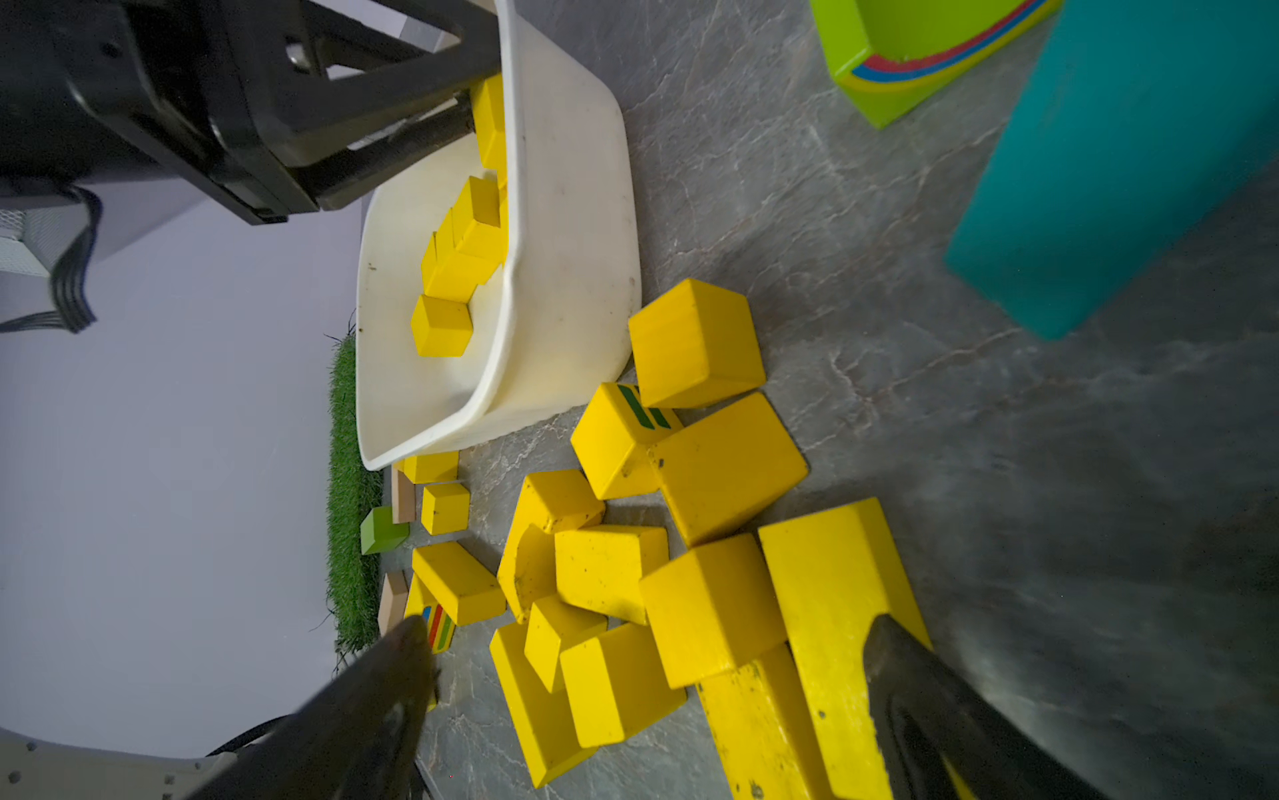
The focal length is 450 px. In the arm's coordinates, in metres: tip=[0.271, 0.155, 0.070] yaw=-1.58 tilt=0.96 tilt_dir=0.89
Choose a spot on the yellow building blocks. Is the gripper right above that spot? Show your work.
Yellow building blocks: at (714, 608)
Going straight down, the gripper lands at: (766, 594)
Error right in the picture ≈ -0.007 m
Error up in the picture ≈ -0.002 m
Picture right, in the arm's axes = (cos(yaw), sin(yaw)) = (cos(-1.58), sin(-1.58)) = (-0.009, -1.000)
Picture up, in the arm's axes = (-sin(yaw), cos(yaw)) = (1.000, -0.009)
Move = error right * picture right + error up * picture up = -0.007 * (-0.009, -1.000) + (-0.002) * (1.000, -0.009) = (-0.002, 0.007) m
Target = tip + move = (0.271, 0.155) + (-0.002, 0.007) = (0.269, 0.162) m
Distance to move = sqrt((-0.002)^2 + 0.007^2) = 0.007 m
Lined up (within 0.02 m)? 0.007 < 0.02, so yes
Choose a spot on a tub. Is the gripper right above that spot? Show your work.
Tub: at (574, 208)
Going straight down, the gripper lands at: (766, 594)
Error right in the picture ≈ -0.057 m
Error up in the picture ≈ 0.113 m
Picture right, in the arm's axes = (cos(yaw), sin(yaw)) = (cos(-1.58), sin(-1.58)) = (-0.009, -1.000)
Picture up, in the arm's axes = (-sin(yaw), cos(yaw)) = (1.000, -0.009)
Move = error right * picture right + error up * picture up = -0.057 * (-0.009, -1.000) + 0.113 * (1.000, -0.009) = (0.114, 0.056) m
Target = tip + move = (0.271, 0.155) + (0.114, 0.056) = (0.385, 0.211) m
Distance to move = sqrt(0.114^2 + 0.056^2) = 0.127 m
Lined up (within 0.02 m)? 0.127 >= 0.02, so no
